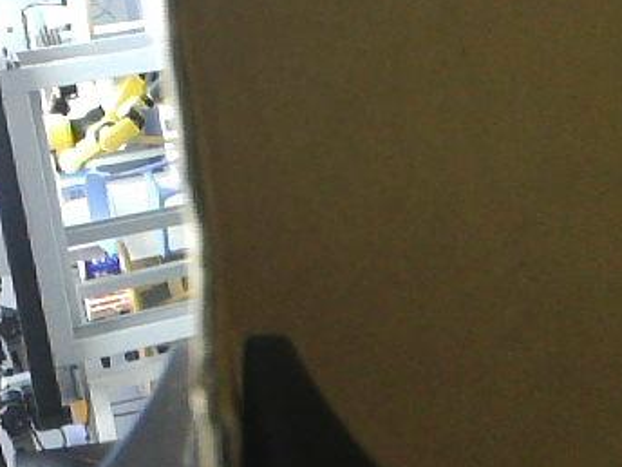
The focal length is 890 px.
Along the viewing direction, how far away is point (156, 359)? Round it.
2.1 m
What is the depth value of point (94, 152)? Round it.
4.0 m
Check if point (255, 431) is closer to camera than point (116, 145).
yep
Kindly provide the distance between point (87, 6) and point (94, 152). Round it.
0.7 m
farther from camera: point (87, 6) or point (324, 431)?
point (87, 6)
